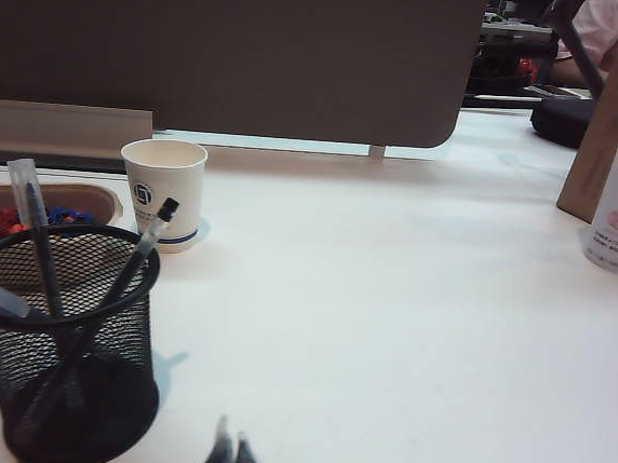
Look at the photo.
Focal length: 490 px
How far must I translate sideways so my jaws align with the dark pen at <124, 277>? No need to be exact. 3 inches to the left.
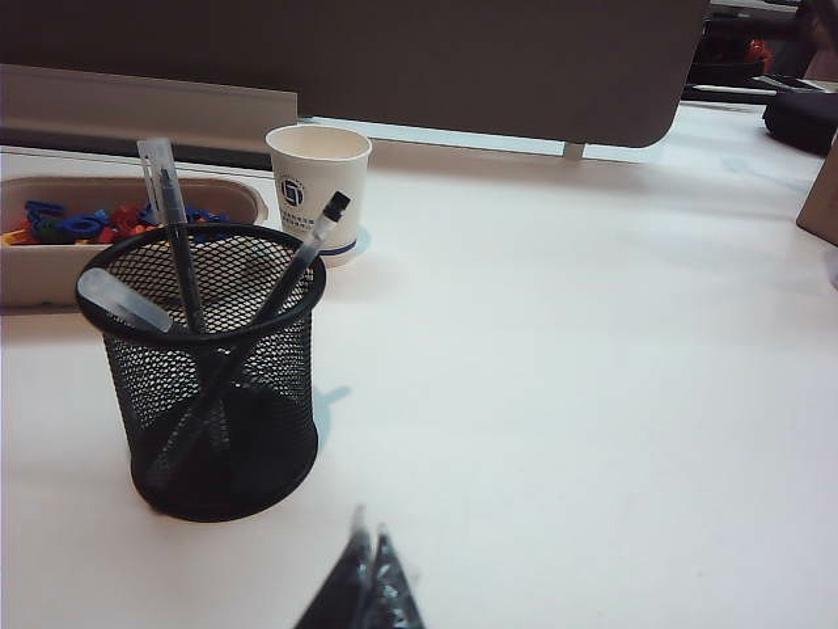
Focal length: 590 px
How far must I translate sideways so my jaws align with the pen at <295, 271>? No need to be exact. 2 inches to the left.
